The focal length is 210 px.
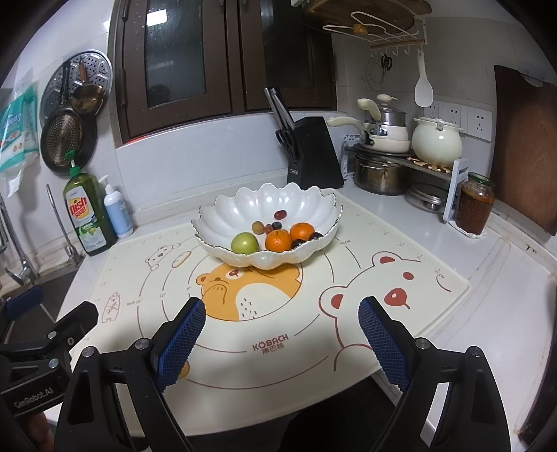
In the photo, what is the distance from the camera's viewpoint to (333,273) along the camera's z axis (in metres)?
0.340

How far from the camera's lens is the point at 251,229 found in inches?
18.39

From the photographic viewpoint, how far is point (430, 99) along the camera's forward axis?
0.394 meters

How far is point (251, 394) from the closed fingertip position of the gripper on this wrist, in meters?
0.143

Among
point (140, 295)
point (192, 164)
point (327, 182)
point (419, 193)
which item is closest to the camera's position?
point (140, 295)

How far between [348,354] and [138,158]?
0.662m

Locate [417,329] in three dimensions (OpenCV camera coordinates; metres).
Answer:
(0.181, 0.120, 0.226)

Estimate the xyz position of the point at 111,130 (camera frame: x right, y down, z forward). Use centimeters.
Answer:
(-47.6, -30.6, 40.1)

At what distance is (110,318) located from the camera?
0.264m

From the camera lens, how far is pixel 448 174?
39.9 cm

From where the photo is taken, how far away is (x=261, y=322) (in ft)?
0.881

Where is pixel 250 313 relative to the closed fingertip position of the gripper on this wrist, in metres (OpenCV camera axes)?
(-0.044, 0.066, 0.153)

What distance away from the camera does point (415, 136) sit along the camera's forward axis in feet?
1.535

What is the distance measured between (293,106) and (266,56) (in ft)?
0.712

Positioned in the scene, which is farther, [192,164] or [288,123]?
[192,164]

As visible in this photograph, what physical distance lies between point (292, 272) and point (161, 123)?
584 mm

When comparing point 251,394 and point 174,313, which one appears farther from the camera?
point 174,313

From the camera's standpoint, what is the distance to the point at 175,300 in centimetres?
30.5

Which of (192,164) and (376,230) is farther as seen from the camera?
(192,164)

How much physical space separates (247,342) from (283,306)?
0.242 feet

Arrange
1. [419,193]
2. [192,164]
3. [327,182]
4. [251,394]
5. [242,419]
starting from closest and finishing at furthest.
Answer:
[242,419] → [251,394] → [419,193] → [192,164] → [327,182]

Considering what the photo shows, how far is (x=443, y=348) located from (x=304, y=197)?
0.414 m

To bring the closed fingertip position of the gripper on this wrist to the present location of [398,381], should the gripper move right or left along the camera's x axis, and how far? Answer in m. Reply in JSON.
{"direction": "right", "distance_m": 0.045}

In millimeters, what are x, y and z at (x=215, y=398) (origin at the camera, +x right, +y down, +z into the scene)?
(-71, 173, 178)

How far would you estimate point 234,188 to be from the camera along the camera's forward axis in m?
0.637

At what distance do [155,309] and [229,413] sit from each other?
20.7cm

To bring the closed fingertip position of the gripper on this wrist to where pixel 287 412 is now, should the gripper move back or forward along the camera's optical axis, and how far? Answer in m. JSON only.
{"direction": "forward", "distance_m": 0.035}
